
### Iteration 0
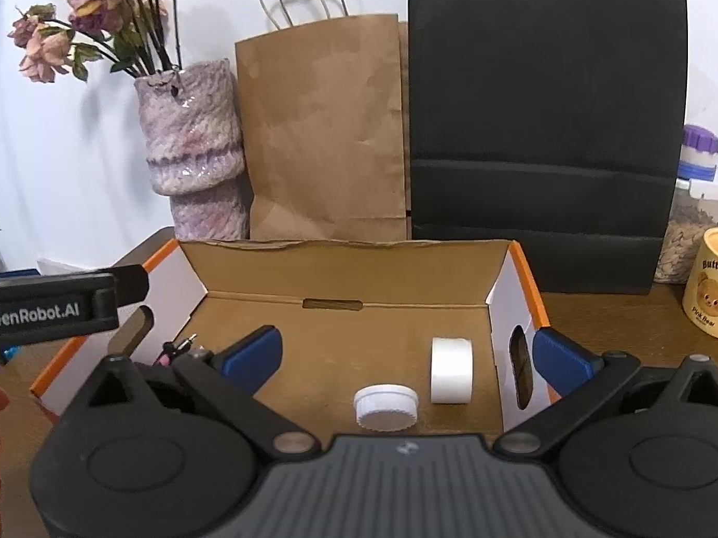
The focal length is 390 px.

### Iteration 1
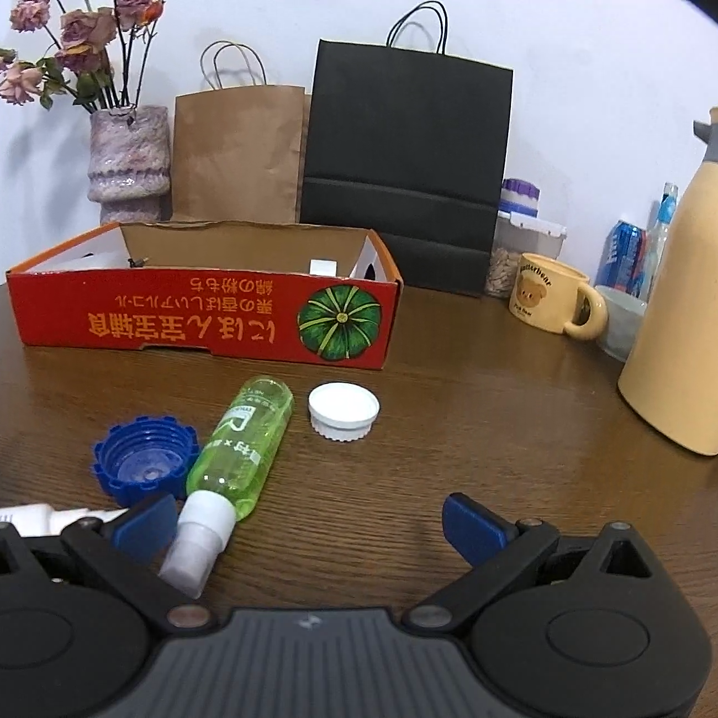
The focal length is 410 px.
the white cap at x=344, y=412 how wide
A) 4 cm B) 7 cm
A
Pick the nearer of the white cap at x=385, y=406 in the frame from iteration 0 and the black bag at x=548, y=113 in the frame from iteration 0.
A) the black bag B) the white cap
B
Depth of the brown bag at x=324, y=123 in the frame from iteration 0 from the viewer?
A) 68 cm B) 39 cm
B
